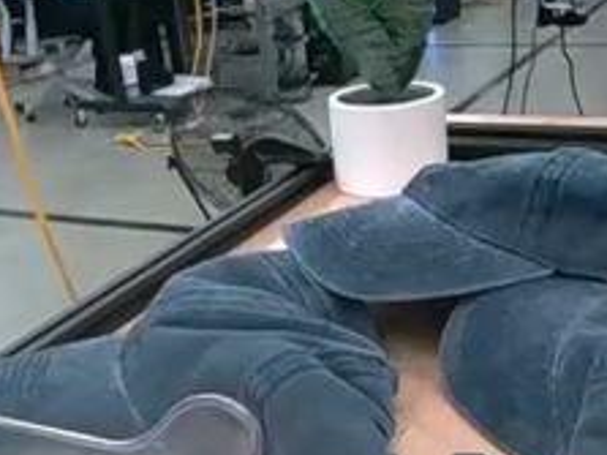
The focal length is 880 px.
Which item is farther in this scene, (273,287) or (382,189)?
(382,189)

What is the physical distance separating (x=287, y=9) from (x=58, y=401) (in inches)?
202.17

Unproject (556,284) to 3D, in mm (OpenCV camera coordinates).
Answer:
(126, 29, 434)

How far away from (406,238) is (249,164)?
347 mm

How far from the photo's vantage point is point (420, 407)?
416mm

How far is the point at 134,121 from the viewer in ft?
16.279

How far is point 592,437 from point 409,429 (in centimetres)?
12.1

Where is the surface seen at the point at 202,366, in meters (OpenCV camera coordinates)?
(-0.041, 0.058, 0.361)

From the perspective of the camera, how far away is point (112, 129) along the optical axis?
488.4cm

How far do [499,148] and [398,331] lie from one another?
1.088 ft

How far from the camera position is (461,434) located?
392mm

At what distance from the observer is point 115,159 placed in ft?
14.376

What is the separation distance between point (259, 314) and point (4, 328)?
2.401 m

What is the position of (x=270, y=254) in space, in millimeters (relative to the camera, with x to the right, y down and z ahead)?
(-17, 16, 475)

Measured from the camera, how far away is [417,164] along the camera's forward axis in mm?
720

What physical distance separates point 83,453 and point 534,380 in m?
0.197

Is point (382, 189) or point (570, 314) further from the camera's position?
point (382, 189)

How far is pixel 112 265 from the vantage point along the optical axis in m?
3.057

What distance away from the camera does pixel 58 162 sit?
4.413 metres

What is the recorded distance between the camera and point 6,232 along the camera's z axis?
342.9 centimetres
